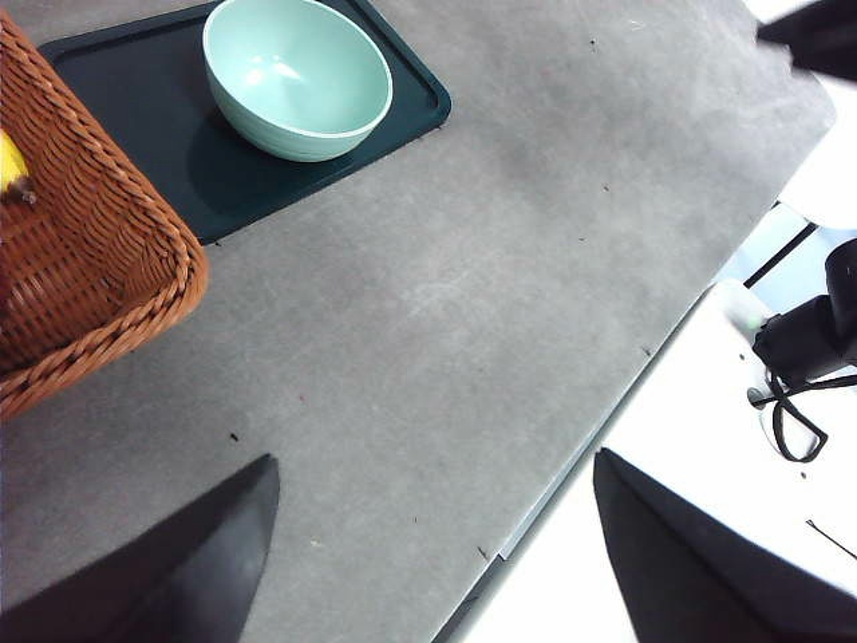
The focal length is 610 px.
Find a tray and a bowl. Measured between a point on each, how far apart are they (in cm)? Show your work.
Tray: at (147, 79), depth: about 40.5 cm
Bowl: at (296, 79), depth: about 45.2 cm
Difference across the image: about 8.9 cm
Depth difference = 45.2 - 40.5 = 4.7 cm
Total distance = sqrt(difference across the image^2 + depth difference^2) = sqrt(8.9^2 + 4.7^2) = 10.1 cm
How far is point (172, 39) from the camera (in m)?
0.429
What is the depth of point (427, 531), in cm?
35.4
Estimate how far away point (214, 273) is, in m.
0.369
